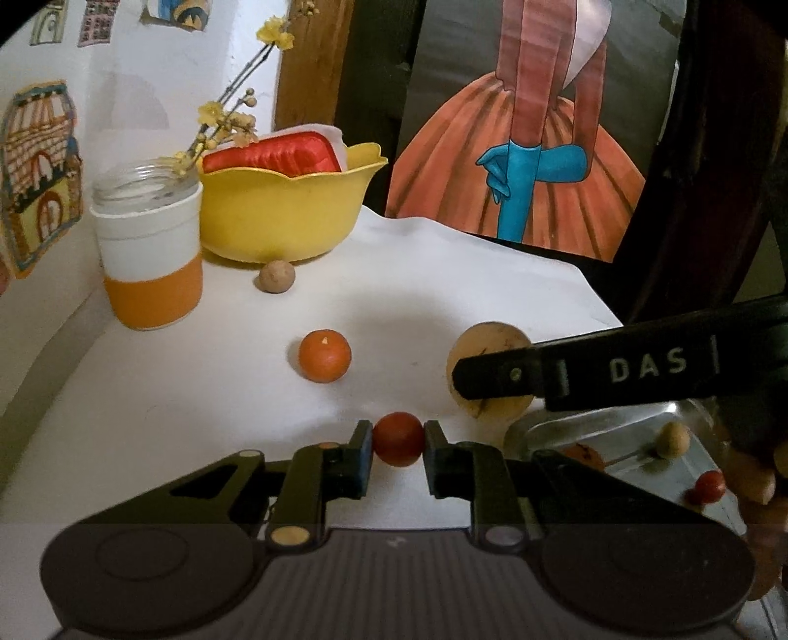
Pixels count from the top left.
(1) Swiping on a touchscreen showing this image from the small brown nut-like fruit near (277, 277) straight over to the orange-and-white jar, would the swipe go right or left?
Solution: Left.
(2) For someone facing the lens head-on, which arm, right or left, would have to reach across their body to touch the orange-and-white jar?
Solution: Left.
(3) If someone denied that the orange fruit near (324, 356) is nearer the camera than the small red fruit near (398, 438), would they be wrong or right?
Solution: Right.
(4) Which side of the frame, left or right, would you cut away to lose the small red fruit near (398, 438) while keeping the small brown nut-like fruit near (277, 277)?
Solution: Right.
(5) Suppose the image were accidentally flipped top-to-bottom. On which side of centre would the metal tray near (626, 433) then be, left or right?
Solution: Right.
